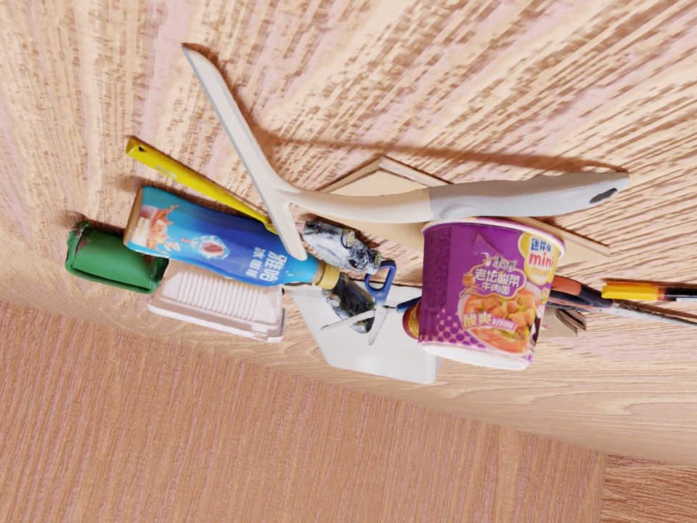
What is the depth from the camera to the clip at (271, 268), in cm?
73.4
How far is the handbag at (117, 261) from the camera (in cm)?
87.8
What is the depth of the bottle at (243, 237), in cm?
66.9
